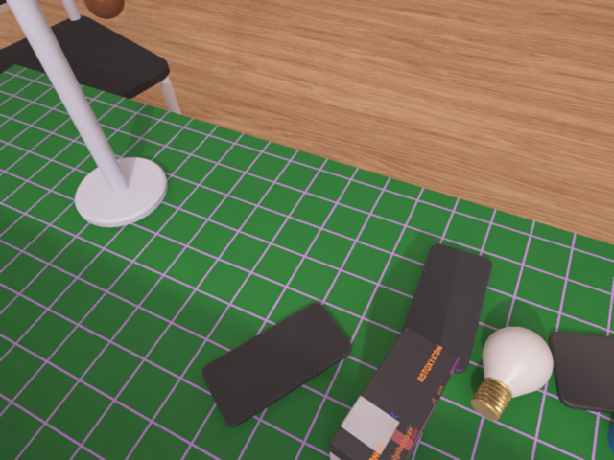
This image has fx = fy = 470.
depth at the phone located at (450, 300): 0.491 metres
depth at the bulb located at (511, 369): 0.400 metres
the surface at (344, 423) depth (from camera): 0.269 metres
